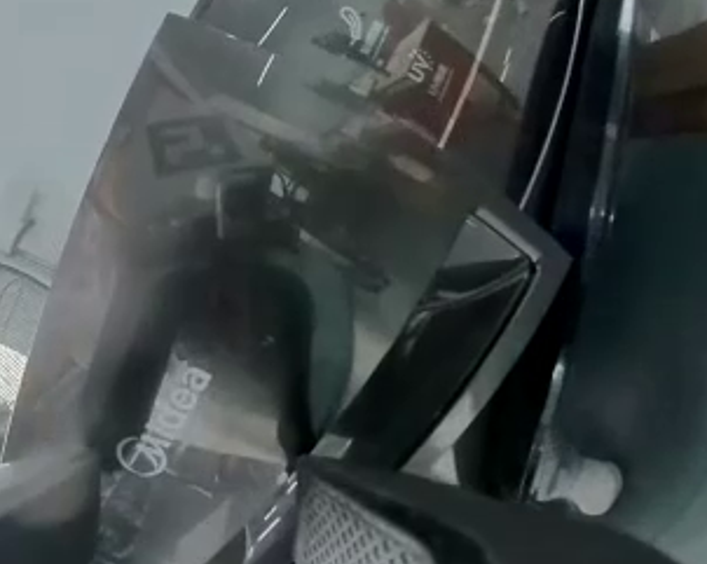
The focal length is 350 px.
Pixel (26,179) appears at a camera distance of 57.0 cm.
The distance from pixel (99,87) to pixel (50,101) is 12.8 cm.
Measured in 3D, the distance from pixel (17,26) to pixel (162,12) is 38.0 cm.
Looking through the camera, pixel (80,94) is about 60.0 cm away.
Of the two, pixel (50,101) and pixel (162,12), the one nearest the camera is pixel (50,101).
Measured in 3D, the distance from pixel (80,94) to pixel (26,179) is 24.8 cm.
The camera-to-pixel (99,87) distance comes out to 61.9 cm.
